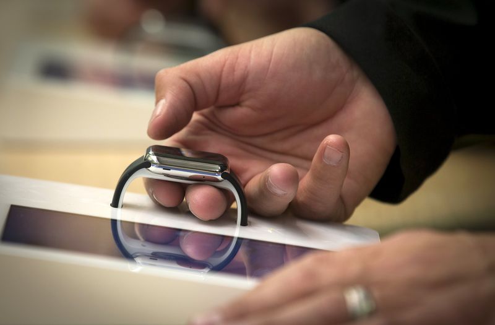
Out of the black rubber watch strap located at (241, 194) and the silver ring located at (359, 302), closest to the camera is the silver ring.
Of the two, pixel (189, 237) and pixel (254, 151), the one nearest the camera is pixel (189, 237).
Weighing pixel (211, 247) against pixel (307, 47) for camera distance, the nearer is pixel (211, 247).
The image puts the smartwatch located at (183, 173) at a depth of 43.1 cm.
